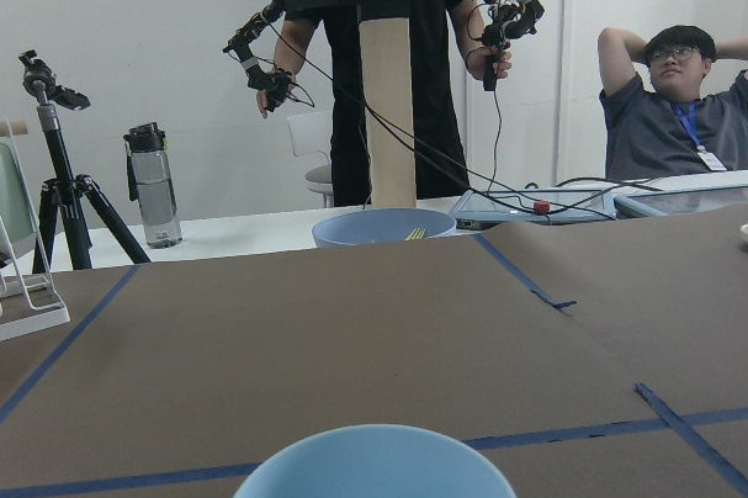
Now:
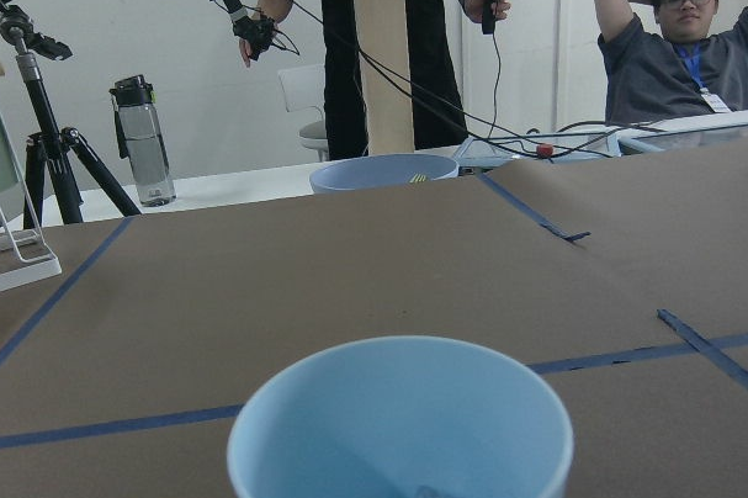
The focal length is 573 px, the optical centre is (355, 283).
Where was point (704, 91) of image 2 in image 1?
[700, 149]
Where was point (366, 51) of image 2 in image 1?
[372, 106]
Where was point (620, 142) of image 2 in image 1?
[616, 200]
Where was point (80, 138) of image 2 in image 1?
[93, 185]
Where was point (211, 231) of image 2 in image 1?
[215, 283]
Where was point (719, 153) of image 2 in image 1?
[706, 221]
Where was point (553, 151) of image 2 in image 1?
[550, 207]
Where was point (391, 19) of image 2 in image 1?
[396, 76]
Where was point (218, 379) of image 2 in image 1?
[215, 437]
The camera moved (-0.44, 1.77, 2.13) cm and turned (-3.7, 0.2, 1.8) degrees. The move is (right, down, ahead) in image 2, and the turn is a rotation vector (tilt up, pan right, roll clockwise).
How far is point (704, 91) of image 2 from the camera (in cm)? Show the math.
Same point in image 1: (700, 149)
Lens distortion: small
Without the rotation = (700, 149) rotated by (3.7, -0.2, -1.8) degrees = (698, 99)
Shift in y = 99 - 91 = 8 px, too small to triangulate
Depth by eye ~ 166.3 cm
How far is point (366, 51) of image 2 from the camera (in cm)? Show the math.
Same point in image 1: (372, 106)
Lens distortion: small
Without the rotation = (372, 106) rotated by (3.7, -0.2, -1.8) degrees = (364, 64)
Shift in y = 64 - 51 = 13 px
Pixels from centre = 64 - 283 = -219 px
Depth = (focal length * move down - pixels from centre * move ahead) / shift = (573 * 1.77 - (-219) * 2.13) / 13 = (1014.21 - (-466.47)) / 13 = 1480.68 / 13 = 113.9 cm
